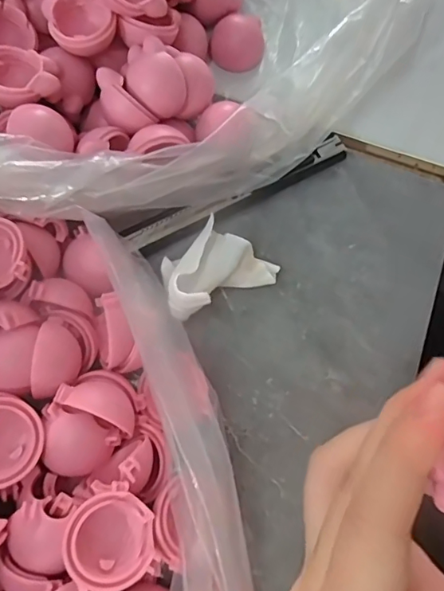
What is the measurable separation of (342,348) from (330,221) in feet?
0.207

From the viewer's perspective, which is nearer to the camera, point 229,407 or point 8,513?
point 8,513

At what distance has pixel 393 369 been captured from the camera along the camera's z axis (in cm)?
22.6

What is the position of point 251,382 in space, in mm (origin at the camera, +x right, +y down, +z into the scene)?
(13, 39, 223)

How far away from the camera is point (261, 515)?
0.209 metres

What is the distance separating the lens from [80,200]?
197 millimetres

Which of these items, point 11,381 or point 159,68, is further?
point 159,68

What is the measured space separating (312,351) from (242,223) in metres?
0.068

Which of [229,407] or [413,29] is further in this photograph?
[413,29]

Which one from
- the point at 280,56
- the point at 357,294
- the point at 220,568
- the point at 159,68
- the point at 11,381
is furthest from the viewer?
the point at 280,56

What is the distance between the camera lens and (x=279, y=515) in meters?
0.209

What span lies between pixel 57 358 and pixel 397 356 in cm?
14.7

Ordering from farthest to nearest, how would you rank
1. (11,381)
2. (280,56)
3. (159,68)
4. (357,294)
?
(280,56) > (357,294) > (159,68) > (11,381)

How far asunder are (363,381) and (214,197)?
0.350 feet

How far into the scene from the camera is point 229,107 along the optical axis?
0.755 feet

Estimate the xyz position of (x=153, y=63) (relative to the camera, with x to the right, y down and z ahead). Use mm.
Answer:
(-30, -101, 211)

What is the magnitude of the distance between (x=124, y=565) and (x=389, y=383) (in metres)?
0.130

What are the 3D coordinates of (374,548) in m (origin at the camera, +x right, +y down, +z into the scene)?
(0.039, 0.065, 0.133)

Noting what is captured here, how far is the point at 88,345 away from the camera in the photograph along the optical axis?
0.207 m

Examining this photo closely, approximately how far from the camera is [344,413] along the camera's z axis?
22.0 cm

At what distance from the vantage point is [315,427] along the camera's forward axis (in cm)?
21.8

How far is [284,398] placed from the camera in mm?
222
